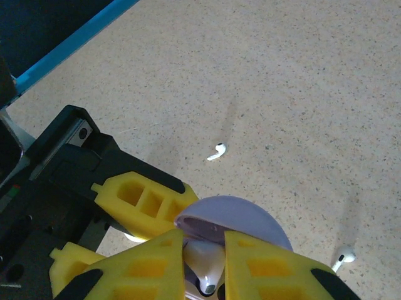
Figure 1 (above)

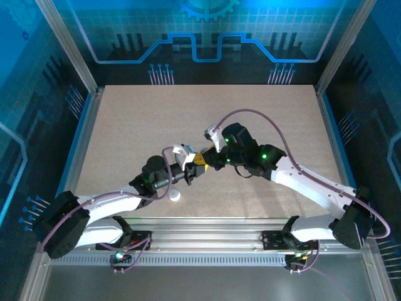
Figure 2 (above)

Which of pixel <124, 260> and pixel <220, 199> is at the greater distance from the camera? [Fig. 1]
It's pixel <220, 199>.
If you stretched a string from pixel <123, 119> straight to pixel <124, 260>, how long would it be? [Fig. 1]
Around 37.8 centimetres.
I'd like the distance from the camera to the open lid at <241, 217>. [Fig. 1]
Depth: 9.0 centimetres.
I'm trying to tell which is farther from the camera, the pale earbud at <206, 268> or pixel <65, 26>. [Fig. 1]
I think pixel <65, 26>.
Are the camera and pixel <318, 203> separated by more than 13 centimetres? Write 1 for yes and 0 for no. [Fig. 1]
1
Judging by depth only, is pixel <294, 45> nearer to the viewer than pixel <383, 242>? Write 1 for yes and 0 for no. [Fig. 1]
0
